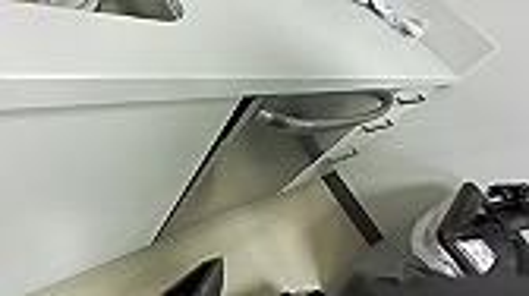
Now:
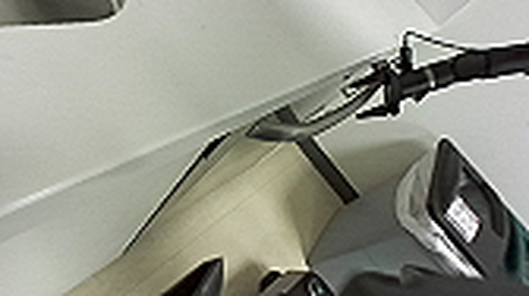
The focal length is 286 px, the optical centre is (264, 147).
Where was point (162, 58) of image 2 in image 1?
[198, 44]
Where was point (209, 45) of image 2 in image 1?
[229, 44]
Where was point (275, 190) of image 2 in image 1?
[298, 220]
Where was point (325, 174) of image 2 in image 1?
[351, 215]
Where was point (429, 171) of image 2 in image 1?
[447, 207]
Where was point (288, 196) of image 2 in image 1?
[310, 228]
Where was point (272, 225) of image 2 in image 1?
[291, 251]
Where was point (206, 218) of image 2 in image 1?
[229, 232]
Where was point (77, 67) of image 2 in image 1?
[154, 38]
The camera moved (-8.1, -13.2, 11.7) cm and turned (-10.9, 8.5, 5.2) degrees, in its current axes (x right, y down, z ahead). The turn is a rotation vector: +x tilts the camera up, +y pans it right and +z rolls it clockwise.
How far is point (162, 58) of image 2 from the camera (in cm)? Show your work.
Same point in image 1: (198, 44)
Lens distortion: small
With the camera's turn undone = (198, 44) rotated by (10.9, -8.5, -5.2) degrees = (129, -21)
Parallax in y = -21 - 58 = -79 px
Pixels from centre = -21 - 147 = -168 px
Depth = (focal length × move down - pixels from centre × move ahead) / parallax = (286 × (-13.2) - (-168) × 11.7) / (-79) = (-3775.2 - (-1965.6)) / (-79) = -1809.6 / (-79) = 22.9 cm
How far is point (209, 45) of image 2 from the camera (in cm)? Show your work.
Same point in image 1: (229, 44)
Lens distortion: small
With the camera's turn undone = (229, 44) rotated by (10.9, -8.5, -5.2) degrees = (166, -22)
Parallax in y = -22 - 45 = -67 px
Pixels from centre = -22 - 147 = -169 px
Depth = (focal length × move down - pixels from centre × move ahead) / parallax = (286 × (-13.2) - (-169) × 11.7) / (-67) = (-3775.2 - (-1977.3)) / (-67) = -1797.9 / (-67) = 26.8 cm
